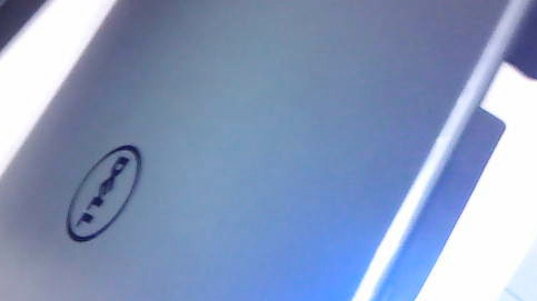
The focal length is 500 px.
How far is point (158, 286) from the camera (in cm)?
12.9
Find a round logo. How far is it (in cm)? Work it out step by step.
Position in the image: (105, 192)
Edge pixels: (75, 240), (132, 145)
Size in pixels = sqrt((132 - 75)^2 + (240 - 145)^2) = 111 px
Real size: about 3.8 cm
Distance = focal length * real size / size in pixels = 500 * 3.8 / 111 = 17.1 cm
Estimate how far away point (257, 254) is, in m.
0.110
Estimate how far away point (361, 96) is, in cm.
11.2
